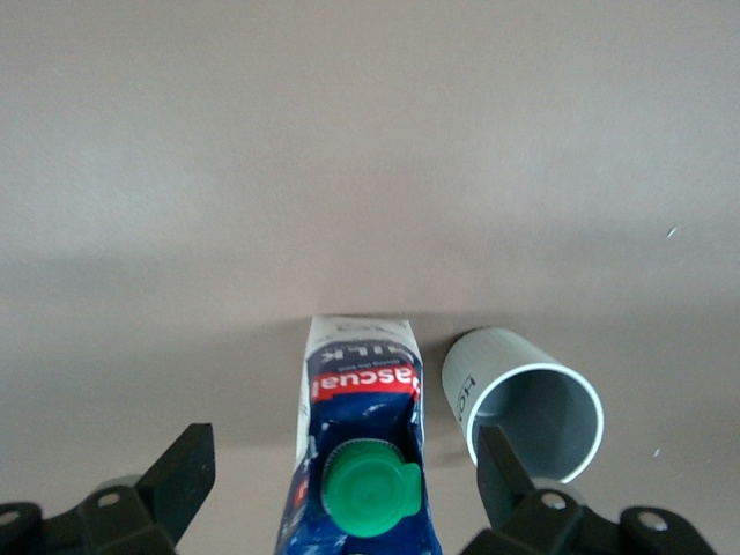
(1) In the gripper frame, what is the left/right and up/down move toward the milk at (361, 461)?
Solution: 0.5 centimetres to the right, 0.9 centimetres down.
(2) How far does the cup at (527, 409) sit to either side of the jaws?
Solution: 12.9 centimetres to the right.
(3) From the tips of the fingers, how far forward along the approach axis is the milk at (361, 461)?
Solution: 1.0 centimetres.
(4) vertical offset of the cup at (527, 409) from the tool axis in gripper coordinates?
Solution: 5.2 centimetres down.
